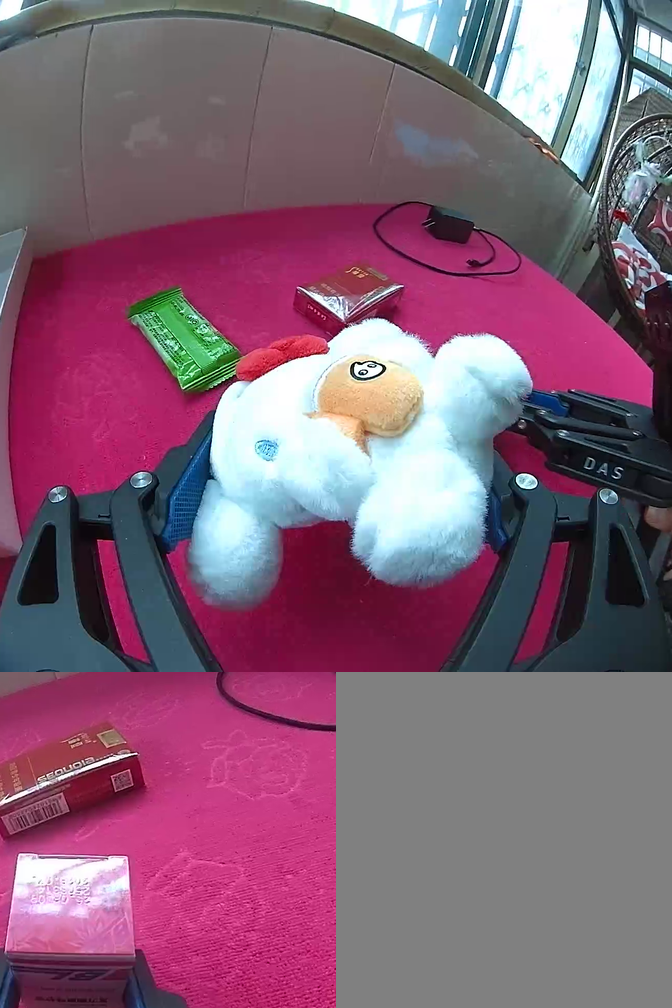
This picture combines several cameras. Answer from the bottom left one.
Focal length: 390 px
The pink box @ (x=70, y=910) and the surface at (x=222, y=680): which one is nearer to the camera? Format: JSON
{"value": "pink box @ (x=70, y=910)"}
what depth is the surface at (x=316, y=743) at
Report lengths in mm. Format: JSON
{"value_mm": 230}
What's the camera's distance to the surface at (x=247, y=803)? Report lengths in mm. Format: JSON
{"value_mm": 200}
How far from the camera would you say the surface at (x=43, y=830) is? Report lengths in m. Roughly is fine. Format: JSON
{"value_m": 0.21}
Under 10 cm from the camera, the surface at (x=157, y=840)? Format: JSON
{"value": false}
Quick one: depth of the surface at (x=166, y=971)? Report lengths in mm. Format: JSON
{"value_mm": 140}
